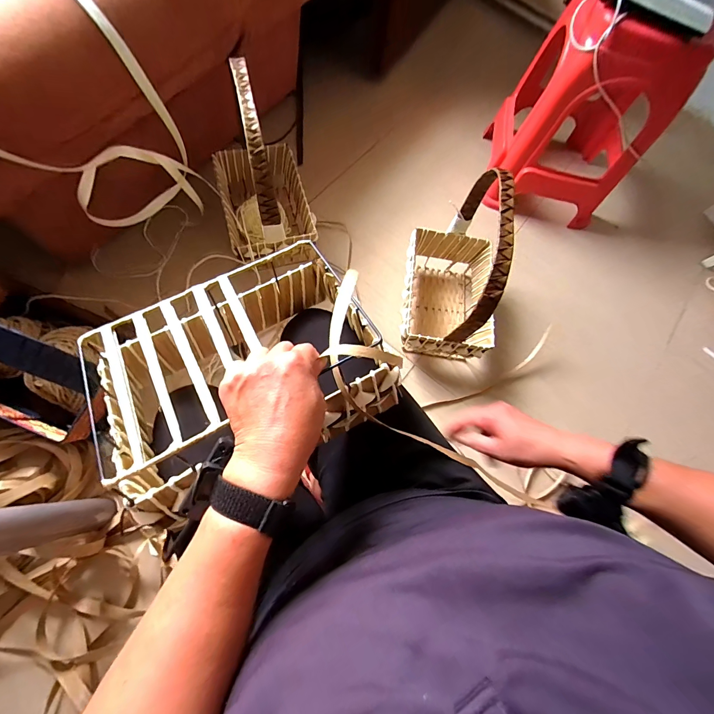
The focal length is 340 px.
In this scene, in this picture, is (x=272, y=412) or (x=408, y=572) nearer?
(x=408, y=572)

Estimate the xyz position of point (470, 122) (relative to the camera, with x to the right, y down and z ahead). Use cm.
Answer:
(43.8, -90.6, 131.0)

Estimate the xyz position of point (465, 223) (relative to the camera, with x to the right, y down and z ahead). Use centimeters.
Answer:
(30.0, -37.1, 94.5)

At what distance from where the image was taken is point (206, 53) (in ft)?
2.555

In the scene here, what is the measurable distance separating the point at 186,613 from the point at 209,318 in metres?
0.273

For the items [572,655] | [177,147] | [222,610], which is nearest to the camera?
[572,655]

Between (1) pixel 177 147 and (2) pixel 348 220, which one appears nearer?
(1) pixel 177 147

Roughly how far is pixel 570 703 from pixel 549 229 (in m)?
1.454

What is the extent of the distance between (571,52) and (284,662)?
1.348 meters

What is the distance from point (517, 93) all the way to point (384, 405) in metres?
1.354

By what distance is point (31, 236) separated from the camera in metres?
0.889

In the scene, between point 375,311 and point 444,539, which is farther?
point 375,311

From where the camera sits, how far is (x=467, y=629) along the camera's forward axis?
20.0 cm

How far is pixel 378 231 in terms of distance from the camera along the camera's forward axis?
116.6cm

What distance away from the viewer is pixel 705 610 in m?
0.189

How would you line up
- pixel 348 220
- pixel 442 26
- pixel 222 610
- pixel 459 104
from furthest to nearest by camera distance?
pixel 442 26 → pixel 459 104 → pixel 348 220 → pixel 222 610

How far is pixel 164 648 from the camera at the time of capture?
212 millimetres

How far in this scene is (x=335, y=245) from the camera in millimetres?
1083

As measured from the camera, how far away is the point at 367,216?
1.188 meters

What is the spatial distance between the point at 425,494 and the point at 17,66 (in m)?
0.911

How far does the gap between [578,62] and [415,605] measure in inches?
49.78

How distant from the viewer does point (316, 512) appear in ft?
1.715

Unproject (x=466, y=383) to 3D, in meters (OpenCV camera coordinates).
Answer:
(0.328, 0.078, 1.029)
